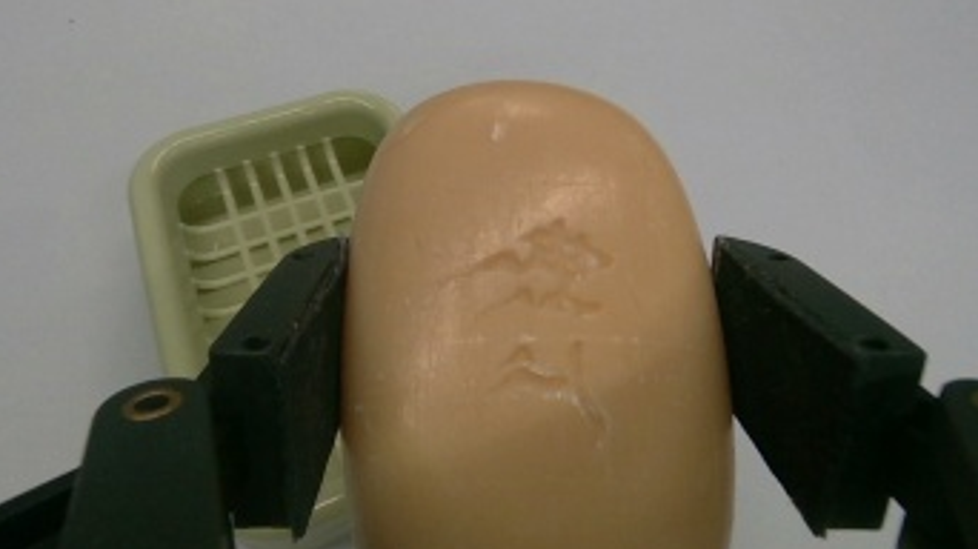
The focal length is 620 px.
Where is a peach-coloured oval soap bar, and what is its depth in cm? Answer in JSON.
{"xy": [539, 410], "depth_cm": 7.3}
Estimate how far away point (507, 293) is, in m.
0.078
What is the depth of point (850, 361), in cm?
6.6
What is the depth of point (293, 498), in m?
0.070
